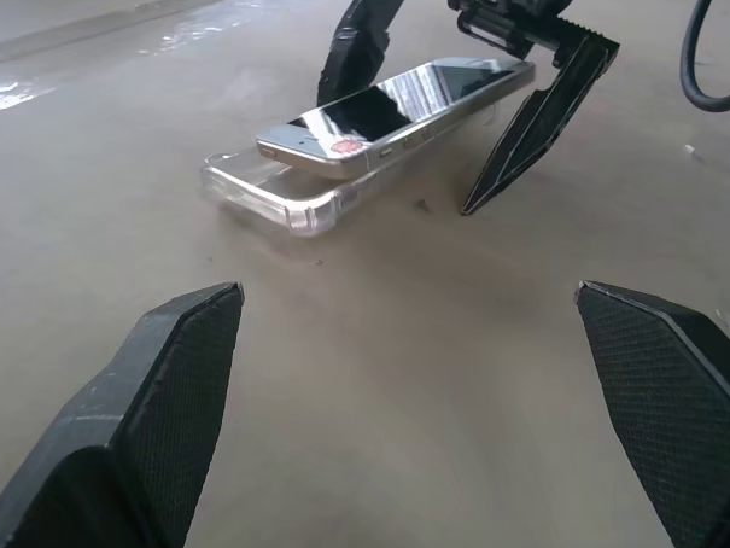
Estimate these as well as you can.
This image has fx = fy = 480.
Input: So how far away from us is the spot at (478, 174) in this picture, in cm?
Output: Roughly 20.3 cm.
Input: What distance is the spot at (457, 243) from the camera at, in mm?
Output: Maybe 172 mm.
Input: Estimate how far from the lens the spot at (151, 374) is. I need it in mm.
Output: The depth is 63 mm.
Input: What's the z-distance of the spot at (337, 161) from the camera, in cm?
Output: 15.5 cm, roughly.
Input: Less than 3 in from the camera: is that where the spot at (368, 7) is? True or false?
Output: false
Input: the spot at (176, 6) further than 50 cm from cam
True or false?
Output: false
